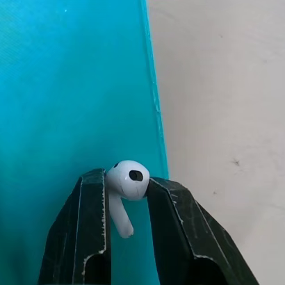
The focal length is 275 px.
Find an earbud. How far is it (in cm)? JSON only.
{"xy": [126, 183], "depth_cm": 9.2}
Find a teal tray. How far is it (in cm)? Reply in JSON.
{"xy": [20, 117], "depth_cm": 9.7}
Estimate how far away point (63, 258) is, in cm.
6.0
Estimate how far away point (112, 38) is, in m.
0.103
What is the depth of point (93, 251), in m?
0.060
